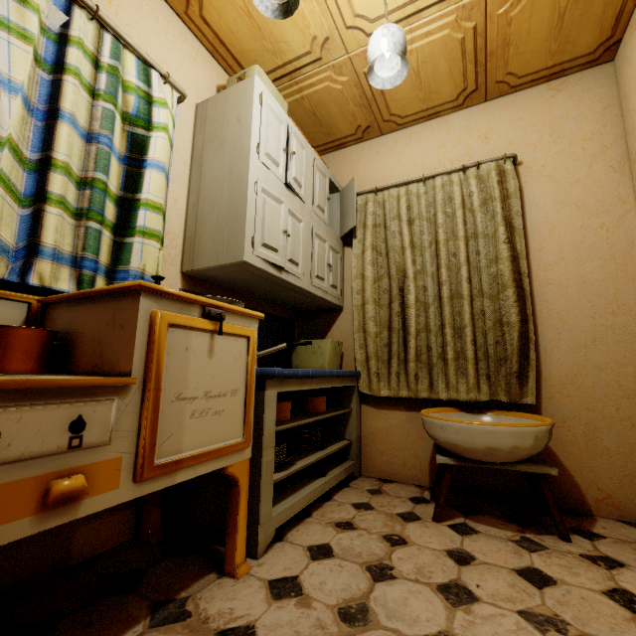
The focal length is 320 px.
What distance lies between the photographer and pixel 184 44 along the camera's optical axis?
198 cm

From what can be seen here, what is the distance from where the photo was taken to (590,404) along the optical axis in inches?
76.5

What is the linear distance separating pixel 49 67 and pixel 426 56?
7.10 feet

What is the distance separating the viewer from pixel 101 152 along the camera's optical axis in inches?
55.4

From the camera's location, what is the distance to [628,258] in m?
1.97

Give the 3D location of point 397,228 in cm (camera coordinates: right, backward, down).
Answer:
(64, -254, -72)

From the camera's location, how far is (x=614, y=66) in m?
2.16

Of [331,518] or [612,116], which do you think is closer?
[331,518]

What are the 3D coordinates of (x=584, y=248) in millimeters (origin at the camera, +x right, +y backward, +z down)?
(1742, -2076, -451)

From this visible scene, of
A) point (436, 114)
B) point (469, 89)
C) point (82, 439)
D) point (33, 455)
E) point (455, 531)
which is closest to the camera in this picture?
point (33, 455)

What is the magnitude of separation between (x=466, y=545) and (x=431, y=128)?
9.63 feet

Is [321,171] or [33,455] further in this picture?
[321,171]

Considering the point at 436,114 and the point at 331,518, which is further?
the point at 436,114

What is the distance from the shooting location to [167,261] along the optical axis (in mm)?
1778

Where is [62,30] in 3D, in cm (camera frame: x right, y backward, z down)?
(-108, -134, -121)

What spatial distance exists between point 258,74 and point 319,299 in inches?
60.0

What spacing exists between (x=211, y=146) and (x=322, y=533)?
223cm

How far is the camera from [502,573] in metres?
1.30

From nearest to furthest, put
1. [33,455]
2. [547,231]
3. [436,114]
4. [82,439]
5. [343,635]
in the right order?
[33,455] < [82,439] < [343,635] < [547,231] < [436,114]

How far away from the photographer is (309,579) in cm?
124

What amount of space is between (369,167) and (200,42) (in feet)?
5.08

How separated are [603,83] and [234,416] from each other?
3.16m

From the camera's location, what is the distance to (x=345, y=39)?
2061 millimetres
